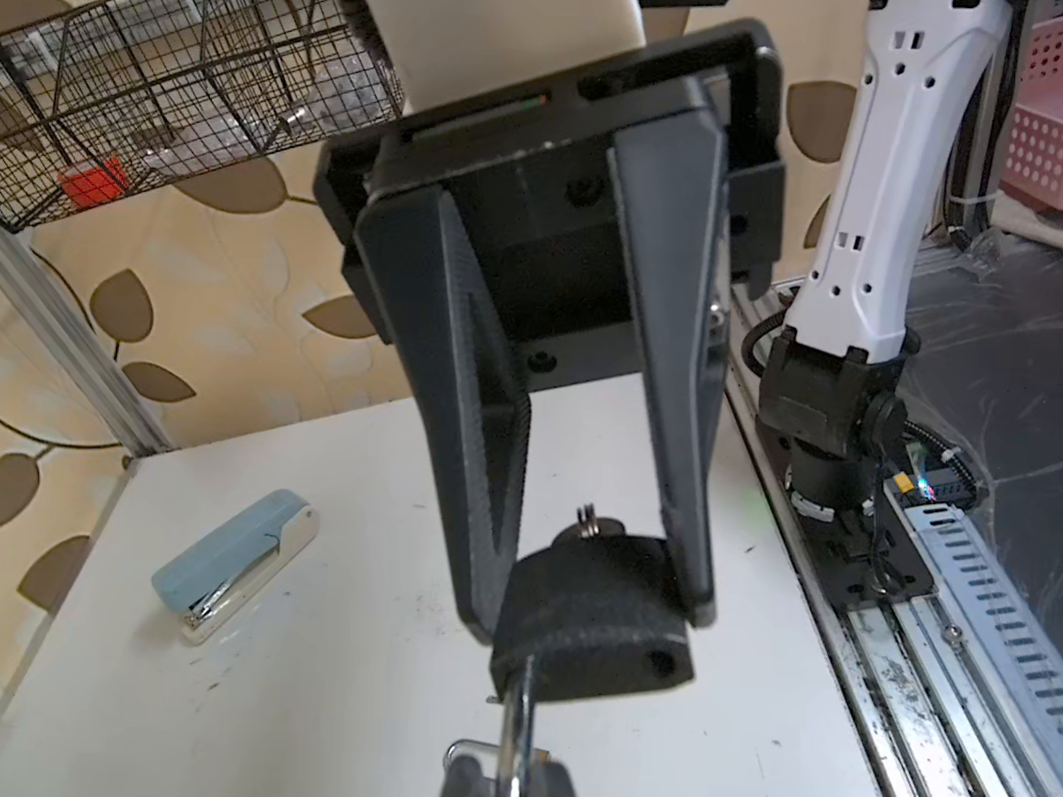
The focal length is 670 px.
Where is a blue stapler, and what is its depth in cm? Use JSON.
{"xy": [226, 566], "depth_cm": 60.1}
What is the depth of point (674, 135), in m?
0.12
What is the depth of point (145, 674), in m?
0.60
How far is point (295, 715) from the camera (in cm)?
52.9
